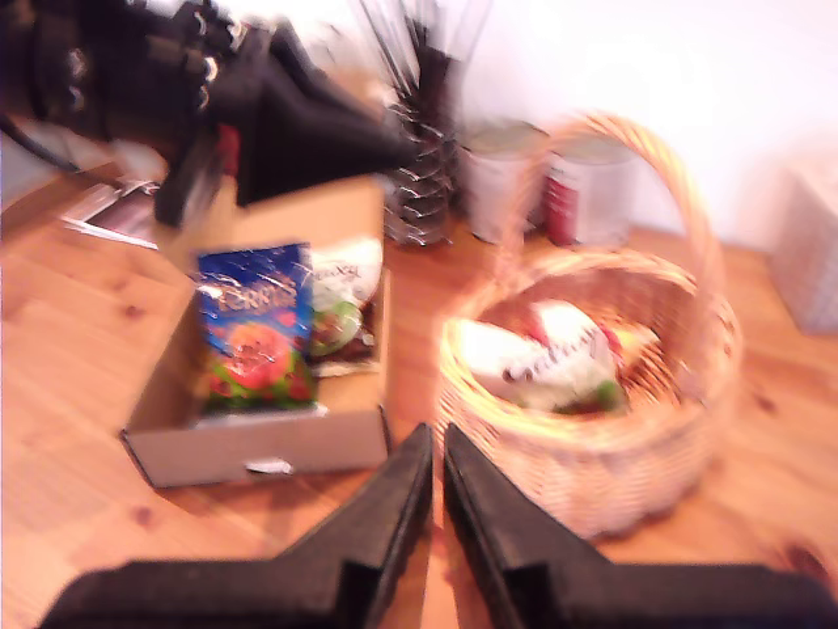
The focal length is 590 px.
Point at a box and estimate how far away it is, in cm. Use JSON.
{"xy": [176, 448], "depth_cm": 44.8}
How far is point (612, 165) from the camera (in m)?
0.639
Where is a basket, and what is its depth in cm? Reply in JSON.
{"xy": [604, 471], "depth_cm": 34.6}
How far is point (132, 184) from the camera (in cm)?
97.9
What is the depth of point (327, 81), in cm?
27.4
